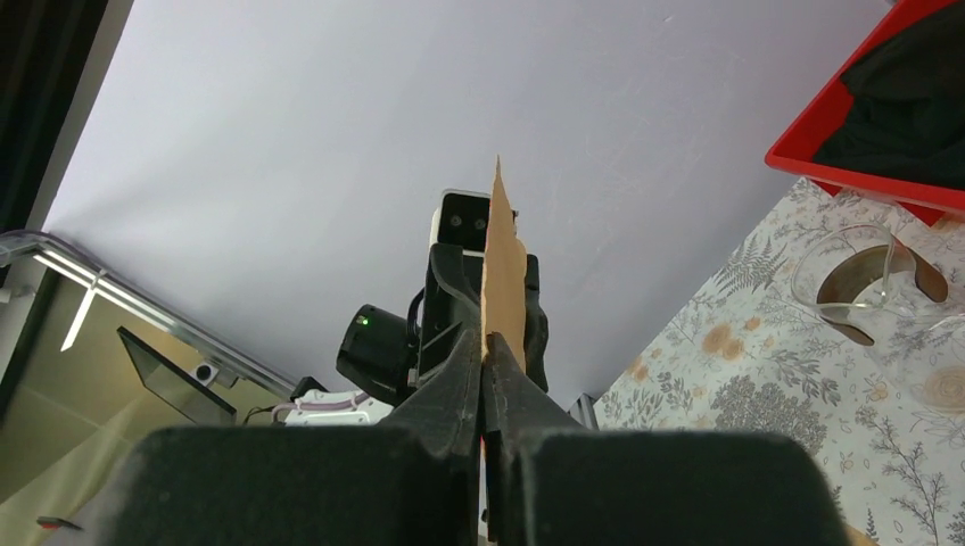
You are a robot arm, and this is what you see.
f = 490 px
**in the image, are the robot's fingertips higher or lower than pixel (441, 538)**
higher

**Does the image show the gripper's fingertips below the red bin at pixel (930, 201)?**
yes

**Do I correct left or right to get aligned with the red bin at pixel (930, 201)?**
right

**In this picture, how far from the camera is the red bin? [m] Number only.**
0.380

